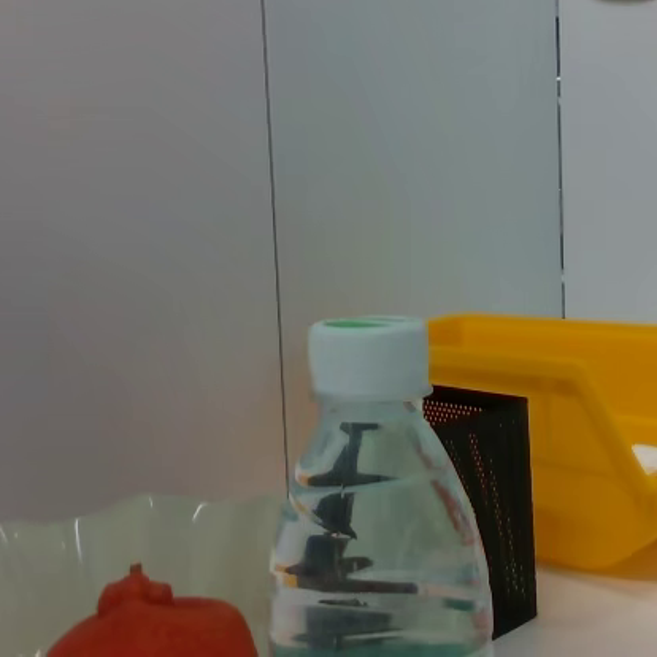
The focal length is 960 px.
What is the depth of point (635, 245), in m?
0.923
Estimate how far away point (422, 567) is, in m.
0.235
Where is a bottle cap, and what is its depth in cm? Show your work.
Location: (368, 359)
Opposite edges: (310, 358), (427, 358)
Span in the image = 427 - 310 = 117 px
True span ≈ 3.0 cm
Depth = focal length * true span / span in the image = 960 * 3.0 / 117 = 24.6 cm
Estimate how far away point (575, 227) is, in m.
0.960
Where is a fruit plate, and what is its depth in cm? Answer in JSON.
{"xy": [0, 597], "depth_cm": 45.6}
